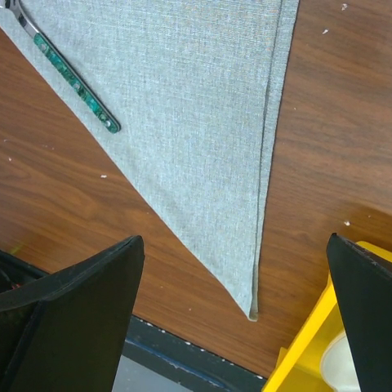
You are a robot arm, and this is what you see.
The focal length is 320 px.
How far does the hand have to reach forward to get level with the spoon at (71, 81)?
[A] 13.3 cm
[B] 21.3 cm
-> B
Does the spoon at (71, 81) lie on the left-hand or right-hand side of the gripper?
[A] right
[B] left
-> B
